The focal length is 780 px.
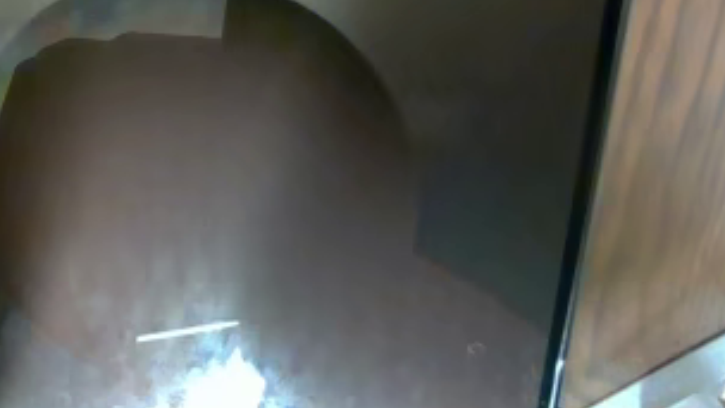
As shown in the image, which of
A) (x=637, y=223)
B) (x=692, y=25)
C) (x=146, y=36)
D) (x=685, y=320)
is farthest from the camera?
(x=685, y=320)

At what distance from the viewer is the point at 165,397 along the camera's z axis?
0.274 ft

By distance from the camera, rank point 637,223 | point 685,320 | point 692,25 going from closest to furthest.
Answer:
point 692,25, point 637,223, point 685,320

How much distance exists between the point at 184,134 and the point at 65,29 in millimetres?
15

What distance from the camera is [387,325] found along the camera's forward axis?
0.083m

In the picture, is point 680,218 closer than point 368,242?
No

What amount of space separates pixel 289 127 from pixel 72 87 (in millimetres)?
21

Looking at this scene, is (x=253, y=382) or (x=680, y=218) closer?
(x=253, y=382)

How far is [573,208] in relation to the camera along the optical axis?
0.266 feet

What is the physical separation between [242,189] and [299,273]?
1.1 cm

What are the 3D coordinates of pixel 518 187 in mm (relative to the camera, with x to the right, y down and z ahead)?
(15, -2, 79)

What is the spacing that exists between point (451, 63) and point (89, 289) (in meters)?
0.043

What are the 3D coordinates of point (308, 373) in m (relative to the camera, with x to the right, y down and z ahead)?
(-0.006, 0.018, 0.084)

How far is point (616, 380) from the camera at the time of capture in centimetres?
56.8

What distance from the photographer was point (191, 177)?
0.245 ft

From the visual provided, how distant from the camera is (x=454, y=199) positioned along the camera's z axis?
0.079 metres

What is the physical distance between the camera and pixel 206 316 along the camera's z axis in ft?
0.263

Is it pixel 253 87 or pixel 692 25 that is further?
pixel 692 25

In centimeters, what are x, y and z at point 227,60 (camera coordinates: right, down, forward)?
(-1.3, -1.3, 7.1)

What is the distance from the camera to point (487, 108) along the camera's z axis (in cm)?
7.6

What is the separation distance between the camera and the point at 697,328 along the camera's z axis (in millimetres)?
548

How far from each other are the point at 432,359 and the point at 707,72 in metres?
0.229
